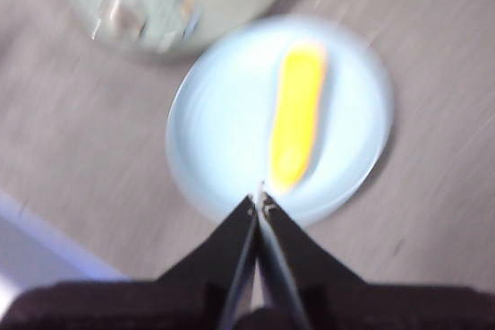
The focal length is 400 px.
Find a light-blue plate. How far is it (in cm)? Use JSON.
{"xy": [220, 118], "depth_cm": 39.6}
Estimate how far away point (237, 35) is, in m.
0.41
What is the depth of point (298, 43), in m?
0.41
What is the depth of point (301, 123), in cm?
34.5
